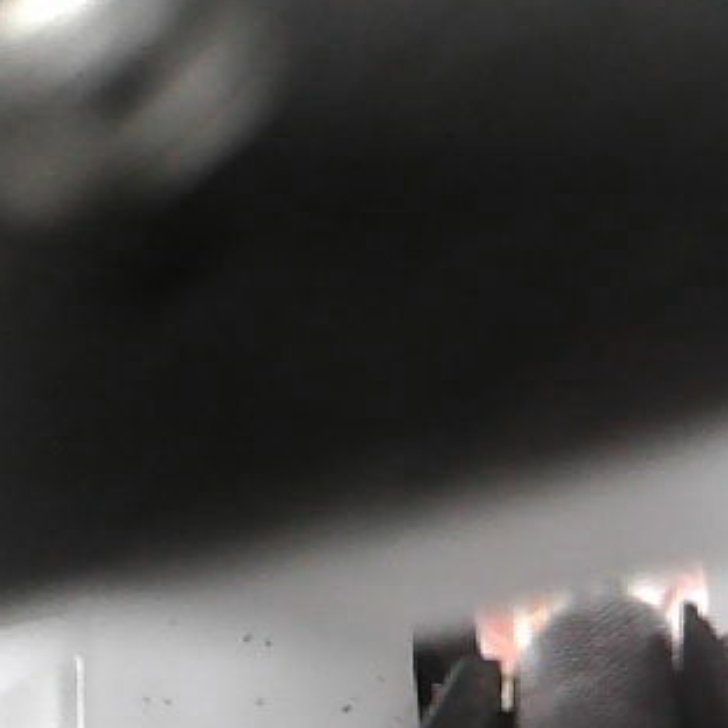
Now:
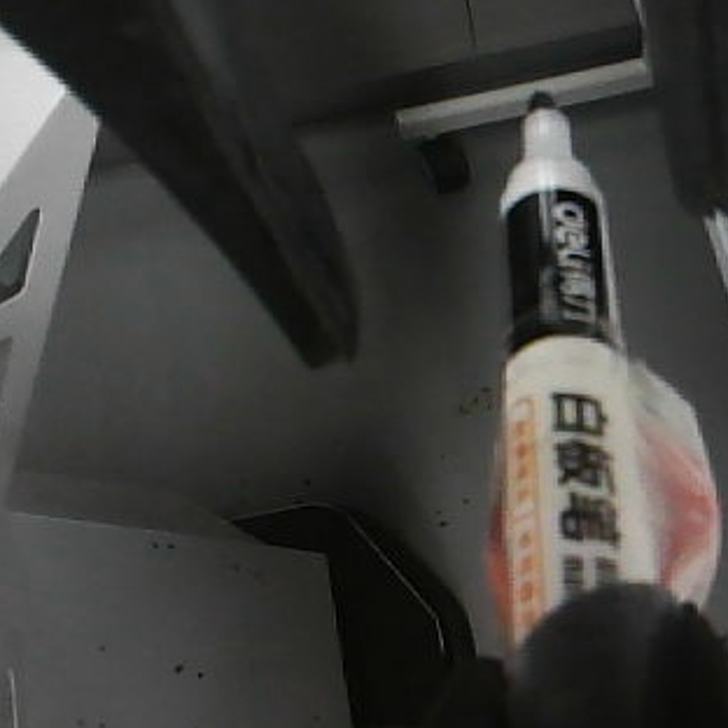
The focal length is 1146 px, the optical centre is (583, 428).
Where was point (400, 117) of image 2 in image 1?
hidden
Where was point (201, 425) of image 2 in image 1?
hidden
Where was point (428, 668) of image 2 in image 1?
hidden
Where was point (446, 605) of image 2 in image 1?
hidden
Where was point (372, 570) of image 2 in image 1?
hidden
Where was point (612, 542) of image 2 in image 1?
moved
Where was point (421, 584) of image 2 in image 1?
hidden
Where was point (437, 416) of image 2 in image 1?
hidden
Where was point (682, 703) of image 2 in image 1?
on the gripper
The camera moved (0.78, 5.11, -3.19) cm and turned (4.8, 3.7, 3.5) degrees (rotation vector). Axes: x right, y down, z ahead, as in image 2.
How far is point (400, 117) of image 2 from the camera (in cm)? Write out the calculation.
Match in image 1: hidden, so can't triangulate
Depth by eye ≈ 125.9 cm
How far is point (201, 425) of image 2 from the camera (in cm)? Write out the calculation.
Match in image 1: hidden, so can't triangulate
Depth by eye ≈ 117.7 cm
